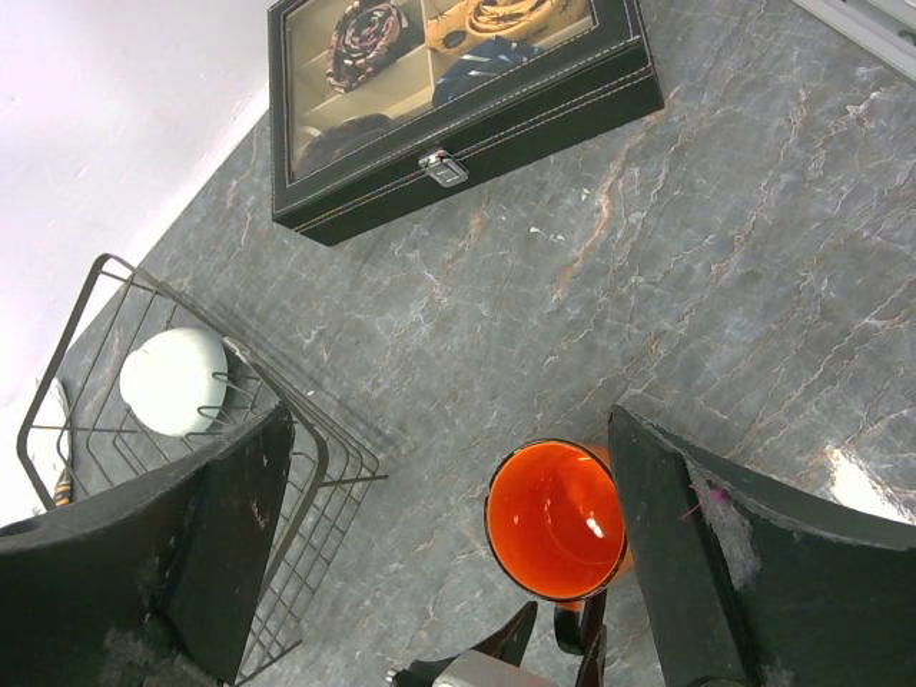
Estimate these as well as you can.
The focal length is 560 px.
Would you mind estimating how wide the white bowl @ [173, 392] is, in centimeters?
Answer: I'd say 9.9 centimeters.
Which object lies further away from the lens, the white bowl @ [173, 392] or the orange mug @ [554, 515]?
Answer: My answer is the white bowl.
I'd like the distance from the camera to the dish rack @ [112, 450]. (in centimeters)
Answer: It's about 71.5 centimeters away.
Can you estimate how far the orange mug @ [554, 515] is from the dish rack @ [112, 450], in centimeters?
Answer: About 60.4 centimeters.
